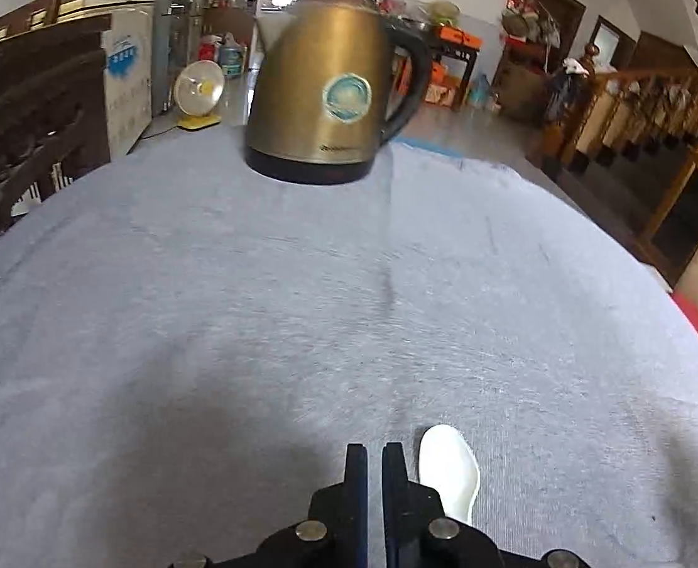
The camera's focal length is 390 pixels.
Q: Compare the depth of point (384, 155) and point (365, 400); which is closer to the camera?
A: The closer one is point (365, 400).
Q: whats closer to the camera point (238, 222) or point (171, 534)
A: Pretty sure it's point (171, 534).
Q: how far away is point (171, 534) from point (384, 155)
Give it in cm.
A: approx 48.7 cm
Q: closer to camera: point (617, 205) or point (262, 134)?
A: Closer: point (262, 134)
Q: Guess how far point (615, 234) is from the lens. Give it in cm.
A: Point (615, 234) sits about 207.3 cm away.
Q: How distant is point (262, 134) from point (365, 400)? Give it in cm.
A: About 30.3 cm.
